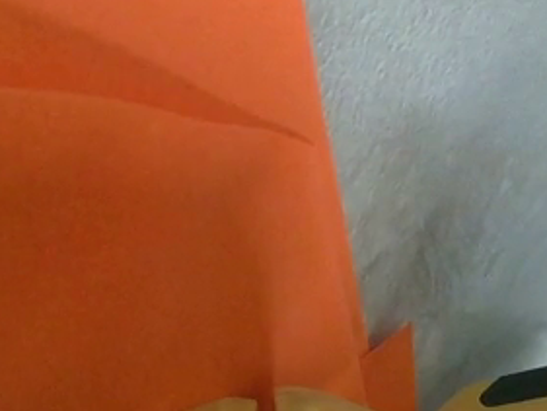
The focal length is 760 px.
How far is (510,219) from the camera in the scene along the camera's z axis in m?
0.134

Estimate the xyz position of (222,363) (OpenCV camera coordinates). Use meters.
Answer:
(-0.006, 0.018, 0.088)

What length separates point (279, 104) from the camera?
8.2 centimetres

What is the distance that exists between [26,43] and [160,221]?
23 millimetres

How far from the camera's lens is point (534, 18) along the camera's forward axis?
11.8 cm

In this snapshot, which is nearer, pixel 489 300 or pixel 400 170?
pixel 400 170

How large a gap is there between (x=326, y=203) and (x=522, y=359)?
0.085 metres

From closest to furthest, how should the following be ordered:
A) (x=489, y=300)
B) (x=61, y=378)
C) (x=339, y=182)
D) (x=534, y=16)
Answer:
1. (x=61, y=378)
2. (x=339, y=182)
3. (x=534, y=16)
4. (x=489, y=300)

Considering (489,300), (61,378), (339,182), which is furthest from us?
(489,300)

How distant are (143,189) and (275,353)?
3.2 cm

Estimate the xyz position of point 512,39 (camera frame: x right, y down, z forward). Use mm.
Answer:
(36, -25, 115)

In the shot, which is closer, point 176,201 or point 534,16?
point 176,201

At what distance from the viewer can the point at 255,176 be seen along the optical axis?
0.082 m

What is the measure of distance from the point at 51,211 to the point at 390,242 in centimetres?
5.6

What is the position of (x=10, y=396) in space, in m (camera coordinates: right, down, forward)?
(-0.023, 0.017, 0.068)

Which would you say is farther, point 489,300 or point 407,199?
point 489,300

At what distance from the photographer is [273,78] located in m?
0.080

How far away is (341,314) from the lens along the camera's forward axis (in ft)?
0.334

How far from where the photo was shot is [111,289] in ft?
0.239

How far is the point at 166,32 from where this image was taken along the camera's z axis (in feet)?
0.223

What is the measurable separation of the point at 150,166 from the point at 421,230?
0.175 ft

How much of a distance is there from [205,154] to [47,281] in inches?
0.78

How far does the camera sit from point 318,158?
3.53 inches
